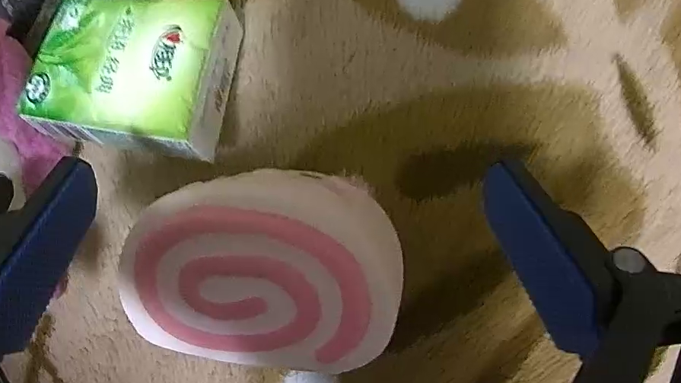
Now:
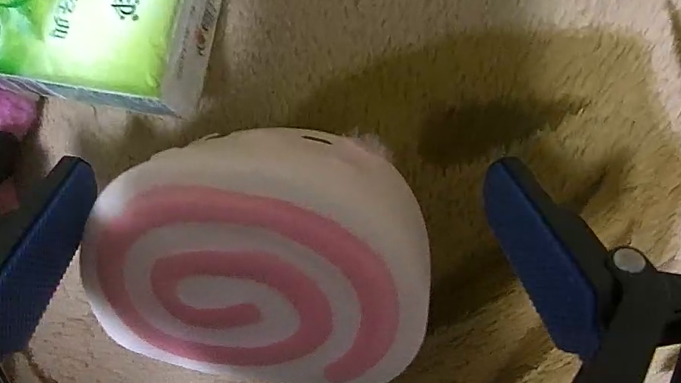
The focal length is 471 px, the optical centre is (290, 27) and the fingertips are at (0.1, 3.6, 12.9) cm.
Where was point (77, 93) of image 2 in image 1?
[116, 138]
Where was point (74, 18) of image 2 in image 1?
[117, 77]
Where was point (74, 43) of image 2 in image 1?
[117, 96]
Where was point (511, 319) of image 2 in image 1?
[484, 330]
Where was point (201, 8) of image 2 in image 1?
[219, 73]
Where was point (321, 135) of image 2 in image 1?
[315, 173]
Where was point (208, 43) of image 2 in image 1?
[224, 101]
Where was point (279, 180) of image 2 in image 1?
[281, 201]
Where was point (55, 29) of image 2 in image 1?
[101, 85]
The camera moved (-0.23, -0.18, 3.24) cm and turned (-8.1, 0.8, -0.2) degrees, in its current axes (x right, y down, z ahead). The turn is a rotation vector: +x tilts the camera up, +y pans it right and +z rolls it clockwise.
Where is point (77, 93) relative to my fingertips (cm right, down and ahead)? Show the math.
Same point in image 1: (116, 138)
Lens distortion: too large to triangulate
Depth by eye: about 11.8 cm
Right of the camera: about -5.8 cm
Down from the camera: about 1.8 cm
Offset = (right, down, depth) - fingertips = (-5.8, 1.8, 11.8) - (0.1, 3.6, 12.9) = (-5.9, -1.8, -1.1) cm
Between the fingers? no
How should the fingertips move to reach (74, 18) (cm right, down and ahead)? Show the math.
Same point in image 1: (117, 77)
Lens distortion: too large to triangulate
Depth by eye: about 11.4 cm
Right of the camera: about -5.6 cm
Down from the camera: about -0.2 cm
Offset = (right, down, depth) - fingertips = (-5.6, -0.2, 11.4) - (0.1, 3.6, 12.9) = (-5.7, -3.8, -1.5) cm
Between the fingers? no
